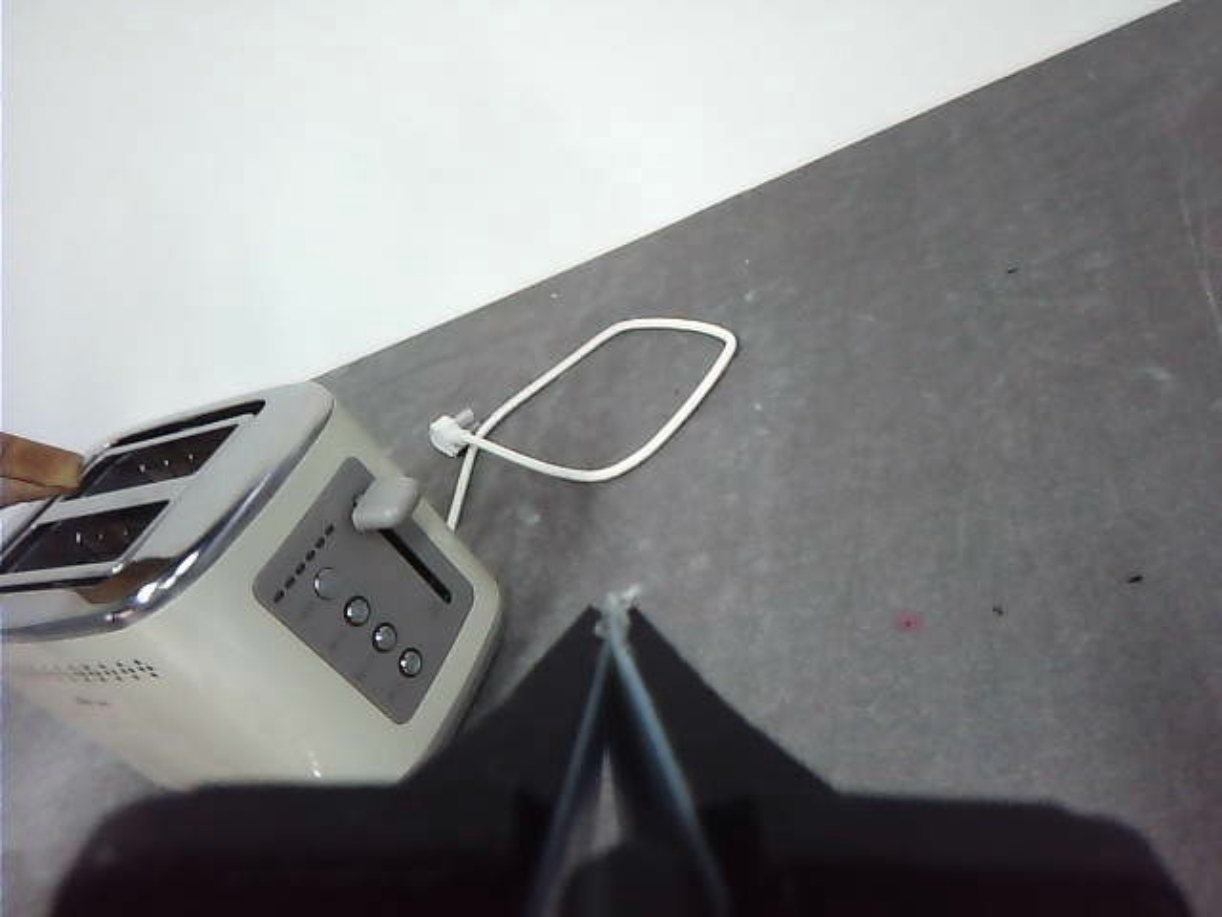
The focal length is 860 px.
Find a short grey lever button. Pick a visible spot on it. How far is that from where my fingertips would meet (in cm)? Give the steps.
Where the fingertips would meet: at (625, 622), depth ≈ 13.4 cm
Short grey lever button: at (386, 503), depth ≈ 38.8 cm
Forward = object depth - fingertip depth = 38.8 - 13.4 = 25.4 cm
Right of the fingertips ≈ -10.8 cm
Down from the fingertips ≈ -0.4 cm
Straight-line distance = √(forward² + right² + down²) = √(25.4² + (-10.8)² + (-0.4)²) = 27.6 cm
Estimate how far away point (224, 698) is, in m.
0.368
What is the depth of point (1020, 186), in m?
0.580
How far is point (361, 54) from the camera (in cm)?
74.3
